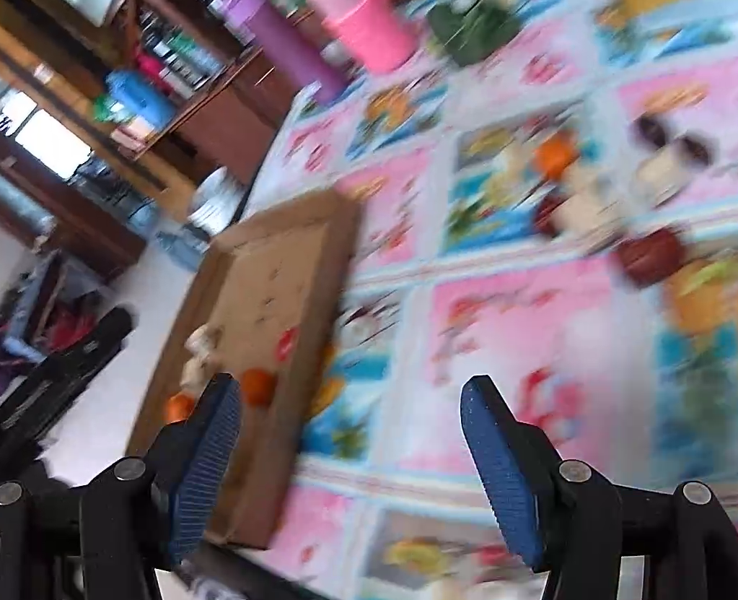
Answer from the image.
In this photo, of the point at [372, 475] and the point at [185, 401], the one closer to the camera is the point at [372, 475].
Going straight from the point at [213, 39] to the point at [185, 401] covers 63.5in.
Measured in 3D, the distance from the point at [366, 146] to the point at [469, 292] is 9.7in.
Between the point at [299, 264] and the point at [469, 292], the nearer to the camera turns out to be the point at [469, 292].
From the lens, the point at [213, 39] is about 57.0in away.
